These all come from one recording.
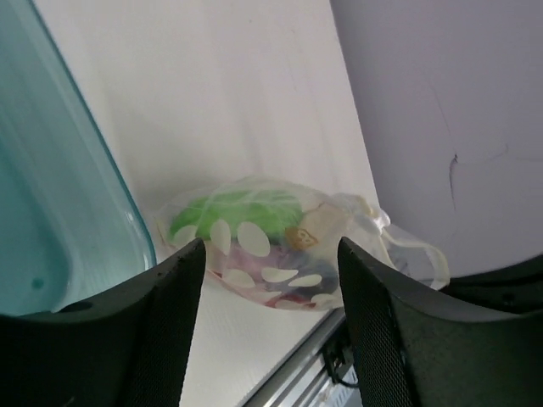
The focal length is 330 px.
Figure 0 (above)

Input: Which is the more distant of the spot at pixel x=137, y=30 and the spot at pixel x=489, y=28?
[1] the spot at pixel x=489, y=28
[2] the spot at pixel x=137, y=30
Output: [1]
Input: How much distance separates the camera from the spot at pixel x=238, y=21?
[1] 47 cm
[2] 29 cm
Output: [1]
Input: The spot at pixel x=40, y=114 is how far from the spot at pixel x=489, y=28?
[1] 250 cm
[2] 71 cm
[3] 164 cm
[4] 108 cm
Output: [2]
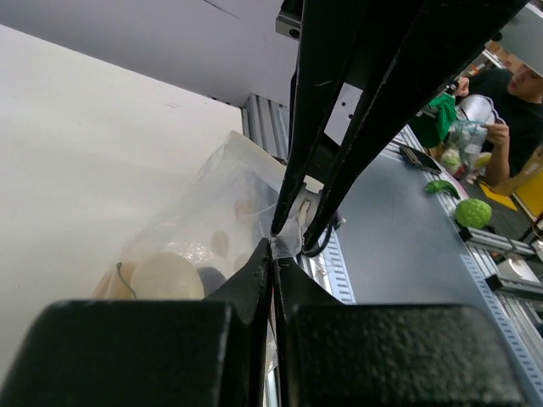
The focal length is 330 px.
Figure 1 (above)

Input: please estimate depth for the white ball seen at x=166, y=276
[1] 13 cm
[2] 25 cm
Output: [2]
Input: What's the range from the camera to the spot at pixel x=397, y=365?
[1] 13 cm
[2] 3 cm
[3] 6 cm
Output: [2]
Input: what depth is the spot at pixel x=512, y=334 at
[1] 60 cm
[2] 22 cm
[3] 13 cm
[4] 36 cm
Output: [1]
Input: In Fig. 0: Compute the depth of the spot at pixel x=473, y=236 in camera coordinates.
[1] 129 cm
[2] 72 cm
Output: [2]
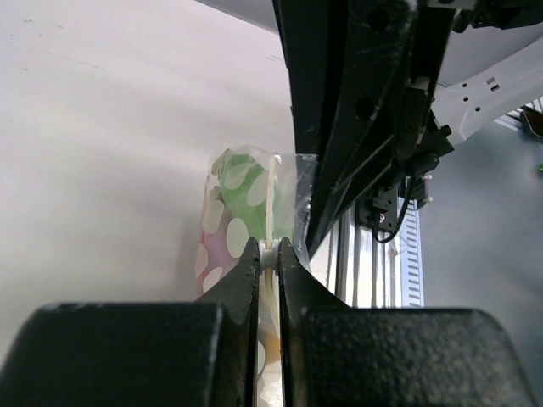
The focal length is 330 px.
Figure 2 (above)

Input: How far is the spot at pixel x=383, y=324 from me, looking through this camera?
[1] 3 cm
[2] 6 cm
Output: [1]
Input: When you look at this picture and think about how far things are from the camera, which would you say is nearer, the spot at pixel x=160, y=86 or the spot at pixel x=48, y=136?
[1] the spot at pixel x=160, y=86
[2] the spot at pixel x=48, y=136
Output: [2]
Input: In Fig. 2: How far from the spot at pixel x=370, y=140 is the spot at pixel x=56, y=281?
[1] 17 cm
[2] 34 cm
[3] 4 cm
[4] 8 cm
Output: [2]
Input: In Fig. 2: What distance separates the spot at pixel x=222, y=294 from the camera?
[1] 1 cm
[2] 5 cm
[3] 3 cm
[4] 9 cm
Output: [4]
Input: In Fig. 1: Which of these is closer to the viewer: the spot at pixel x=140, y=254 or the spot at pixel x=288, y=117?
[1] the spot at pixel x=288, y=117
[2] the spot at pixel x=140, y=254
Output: [2]
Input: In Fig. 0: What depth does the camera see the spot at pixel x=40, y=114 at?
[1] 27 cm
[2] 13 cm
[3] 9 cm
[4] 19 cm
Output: [1]
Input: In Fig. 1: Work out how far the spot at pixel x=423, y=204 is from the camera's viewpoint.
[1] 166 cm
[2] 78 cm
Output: [2]
